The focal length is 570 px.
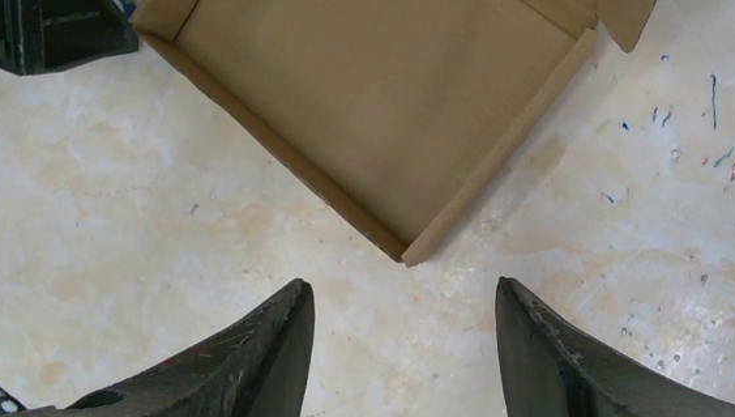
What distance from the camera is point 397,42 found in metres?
0.290

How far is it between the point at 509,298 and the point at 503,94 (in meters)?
0.163

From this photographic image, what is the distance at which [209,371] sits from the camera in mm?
87

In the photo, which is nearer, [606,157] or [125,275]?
[606,157]

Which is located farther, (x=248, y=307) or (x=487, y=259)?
(x=248, y=307)

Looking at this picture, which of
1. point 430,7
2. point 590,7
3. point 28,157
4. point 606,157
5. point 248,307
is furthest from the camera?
point 28,157

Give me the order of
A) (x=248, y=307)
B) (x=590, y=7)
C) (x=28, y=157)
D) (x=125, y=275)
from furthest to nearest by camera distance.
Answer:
(x=28, y=157)
(x=125, y=275)
(x=248, y=307)
(x=590, y=7)

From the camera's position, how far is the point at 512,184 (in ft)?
0.877

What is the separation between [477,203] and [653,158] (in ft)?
0.273

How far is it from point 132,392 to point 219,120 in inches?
10.38

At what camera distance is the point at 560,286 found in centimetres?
25.7

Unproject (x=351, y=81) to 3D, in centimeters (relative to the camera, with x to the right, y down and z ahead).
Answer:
(-0.7, -6.6, 29.8)

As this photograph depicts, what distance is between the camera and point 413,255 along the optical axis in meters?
0.251

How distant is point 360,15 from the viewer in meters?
0.298

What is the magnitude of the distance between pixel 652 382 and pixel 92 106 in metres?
0.360

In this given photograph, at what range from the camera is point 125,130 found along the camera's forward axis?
0.349m

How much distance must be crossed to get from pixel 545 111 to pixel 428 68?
6.3 centimetres

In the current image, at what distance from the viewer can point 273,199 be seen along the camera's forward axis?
0.313 meters

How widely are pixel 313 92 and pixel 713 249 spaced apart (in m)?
0.209

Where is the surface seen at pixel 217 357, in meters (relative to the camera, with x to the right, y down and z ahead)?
(-0.024, 0.024, 0.093)

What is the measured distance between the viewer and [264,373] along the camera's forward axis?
9.9 centimetres

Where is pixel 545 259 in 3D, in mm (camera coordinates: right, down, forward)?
(84, 24, 260)
